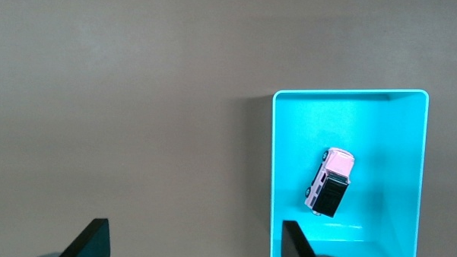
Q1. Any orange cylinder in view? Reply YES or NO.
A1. NO

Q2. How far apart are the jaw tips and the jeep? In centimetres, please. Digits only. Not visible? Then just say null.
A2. 42.3

